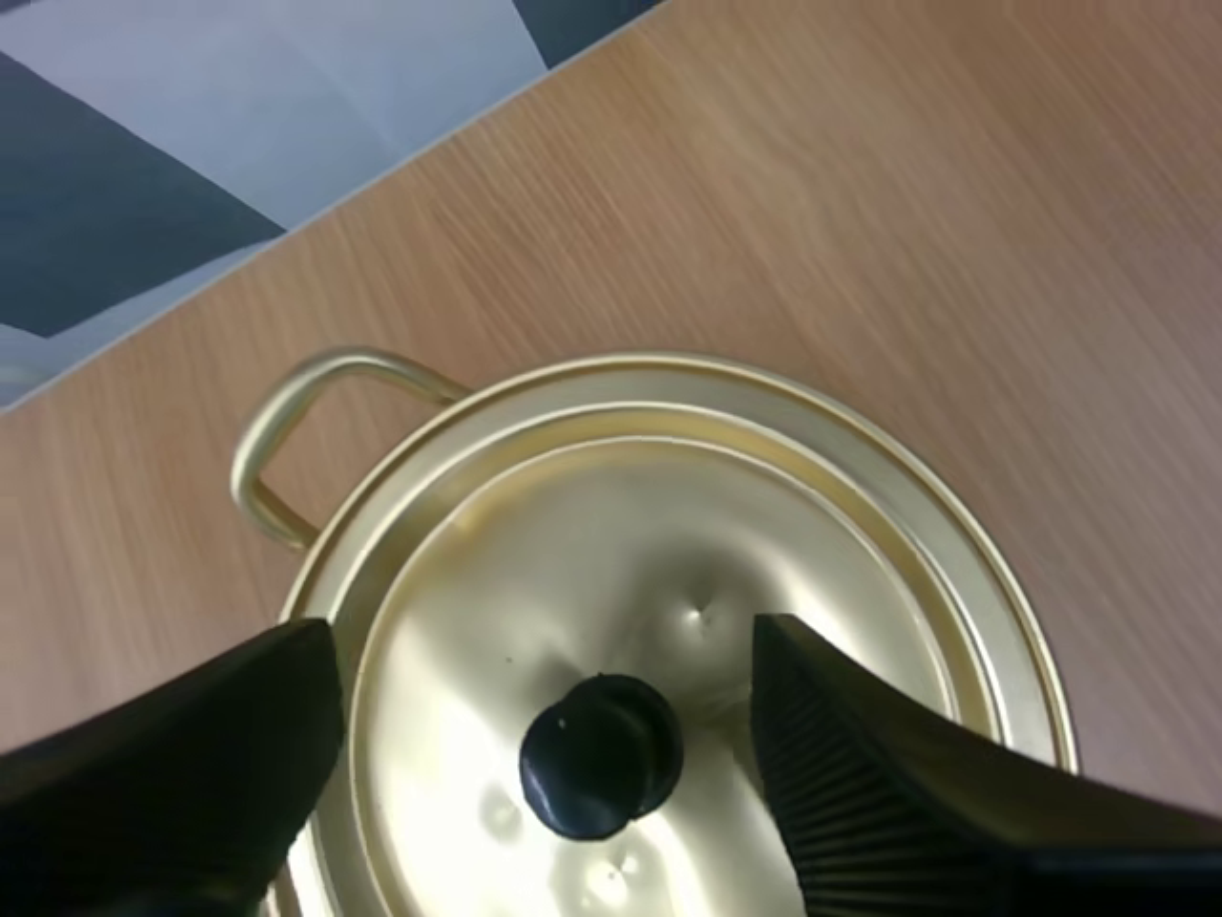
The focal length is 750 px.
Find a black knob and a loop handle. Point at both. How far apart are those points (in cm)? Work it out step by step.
Black knob: pixel (600, 755), depth ≈ 12.9 cm
Loop handle: pixel (283, 404), depth ≈ 27.7 cm
Difference in the image plane ≈ 14.3 cm
Depth difference = 27.7 - 12.9 = 14.8 cm
Distance = √(difference in the image plane² + depth difference²) = √(14.3² + 14.8²) = 20.6 cm
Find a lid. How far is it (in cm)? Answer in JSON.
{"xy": [764, 554], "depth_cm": 16.5}
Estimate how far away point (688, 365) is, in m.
0.17
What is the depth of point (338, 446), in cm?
27.0
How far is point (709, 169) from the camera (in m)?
0.25
